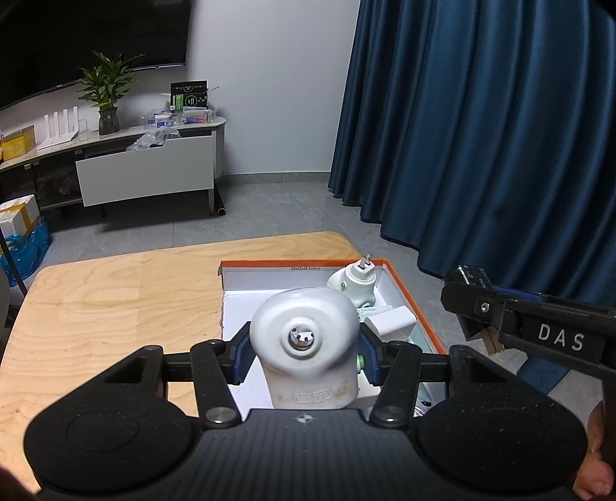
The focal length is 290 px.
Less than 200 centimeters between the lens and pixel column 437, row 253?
Yes
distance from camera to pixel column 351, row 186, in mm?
It's 1524 millimeters away.
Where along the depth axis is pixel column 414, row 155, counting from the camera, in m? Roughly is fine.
Depth: 1.10 meters.
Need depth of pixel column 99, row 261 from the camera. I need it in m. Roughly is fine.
Pixel column 99, row 261 sits about 0.36 meters away.
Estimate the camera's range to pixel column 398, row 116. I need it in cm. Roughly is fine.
It's 116 centimeters away.
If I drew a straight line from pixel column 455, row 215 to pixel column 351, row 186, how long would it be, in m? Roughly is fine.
That's roughly 0.68 meters.
